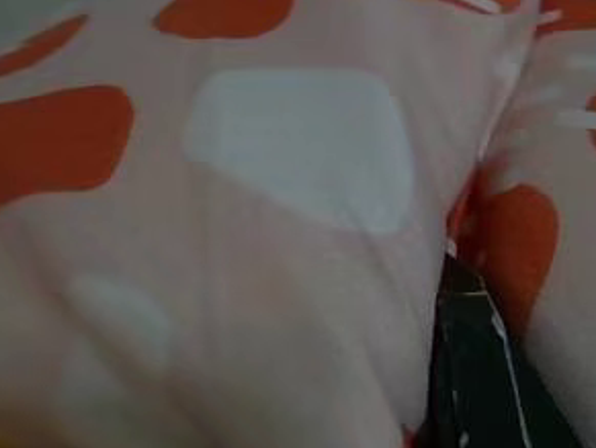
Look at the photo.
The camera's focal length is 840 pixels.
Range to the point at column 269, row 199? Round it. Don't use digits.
eight centimetres
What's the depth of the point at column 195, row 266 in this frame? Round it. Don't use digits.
seven centimetres
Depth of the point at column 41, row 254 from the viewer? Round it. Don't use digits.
eight centimetres
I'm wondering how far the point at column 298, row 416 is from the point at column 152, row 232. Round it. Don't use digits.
two centimetres
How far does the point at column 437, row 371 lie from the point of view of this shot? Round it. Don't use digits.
eight centimetres
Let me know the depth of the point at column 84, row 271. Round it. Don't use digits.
eight centimetres
